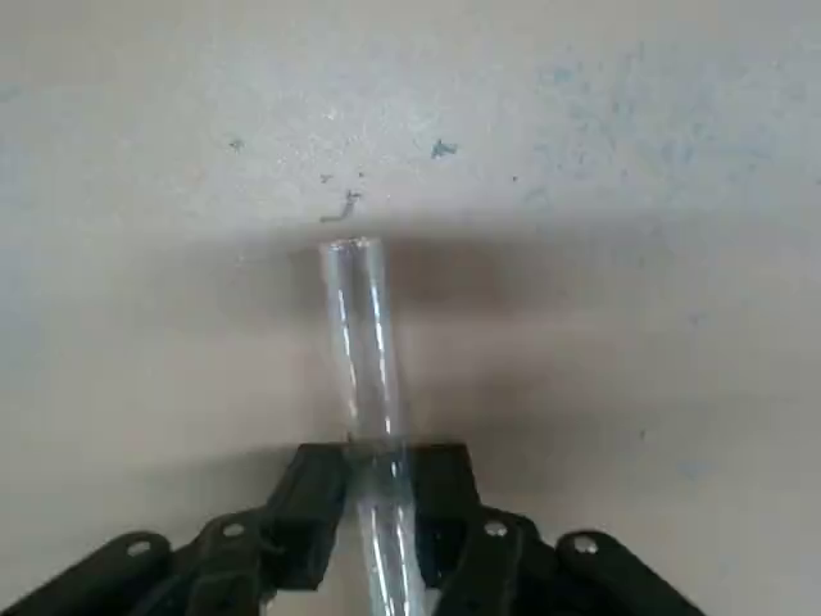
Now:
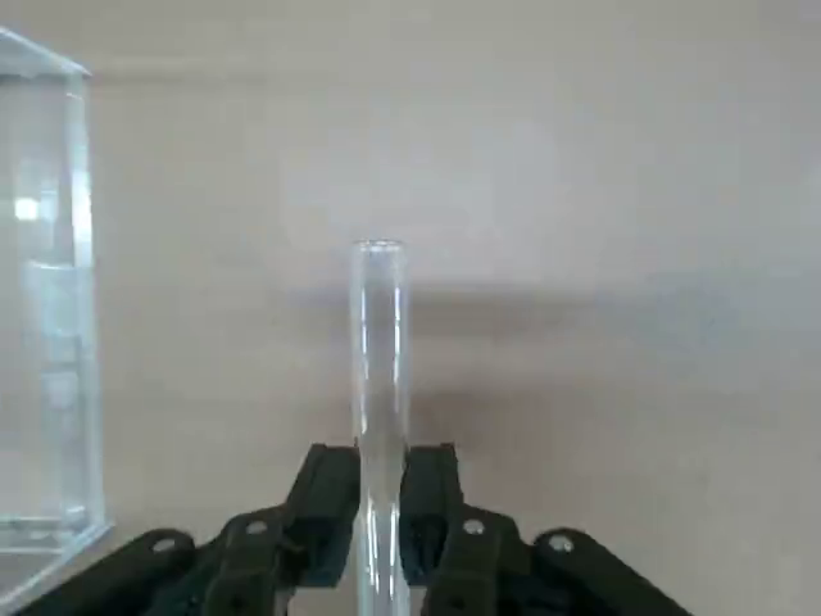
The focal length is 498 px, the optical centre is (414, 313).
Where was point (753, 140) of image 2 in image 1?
out of view
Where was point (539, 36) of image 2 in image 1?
out of view
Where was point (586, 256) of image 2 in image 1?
[376, 39]
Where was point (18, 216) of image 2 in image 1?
out of view
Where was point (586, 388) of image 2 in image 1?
[428, 340]
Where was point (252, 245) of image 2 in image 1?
out of view
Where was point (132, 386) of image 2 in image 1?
out of view
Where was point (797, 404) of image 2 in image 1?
out of view
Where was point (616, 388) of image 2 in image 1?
[491, 331]
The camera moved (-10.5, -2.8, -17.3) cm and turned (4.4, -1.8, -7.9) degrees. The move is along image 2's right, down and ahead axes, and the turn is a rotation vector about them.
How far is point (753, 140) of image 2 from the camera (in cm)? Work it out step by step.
Same point in image 1: out of view, so can't triangulate
Depth by eye ≈ 29.9 cm
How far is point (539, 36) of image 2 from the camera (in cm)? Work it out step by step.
Same point in image 1: out of view, so can't triangulate
Depth by eye ≈ 29.7 cm
